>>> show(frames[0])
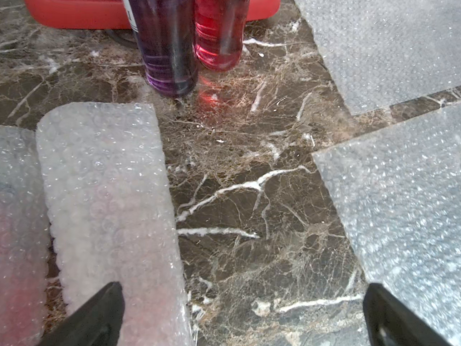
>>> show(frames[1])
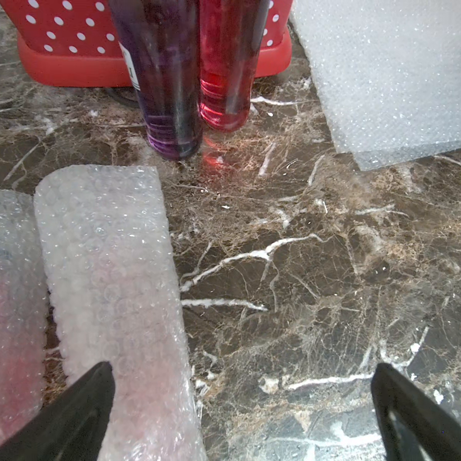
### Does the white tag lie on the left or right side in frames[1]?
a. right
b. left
b

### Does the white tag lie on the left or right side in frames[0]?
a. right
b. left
b

